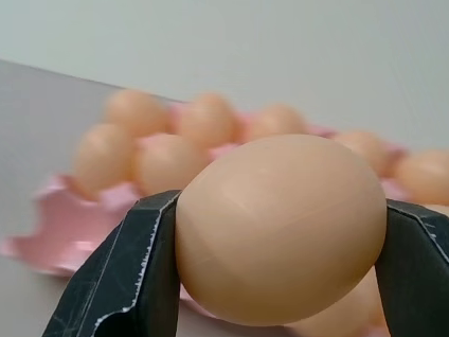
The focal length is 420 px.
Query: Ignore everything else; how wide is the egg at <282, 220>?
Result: Roughly 1.7 inches
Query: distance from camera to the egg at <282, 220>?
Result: Roughly 3.1 inches
